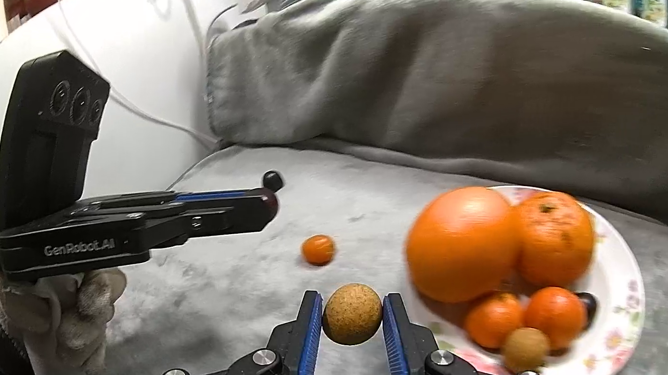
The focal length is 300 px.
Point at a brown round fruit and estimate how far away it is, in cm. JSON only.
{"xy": [353, 309], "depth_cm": 11.5}
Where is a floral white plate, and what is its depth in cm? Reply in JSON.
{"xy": [561, 372], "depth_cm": 12.1}
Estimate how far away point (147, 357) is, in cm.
20.0
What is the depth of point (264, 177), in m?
0.343
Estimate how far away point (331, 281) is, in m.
0.234
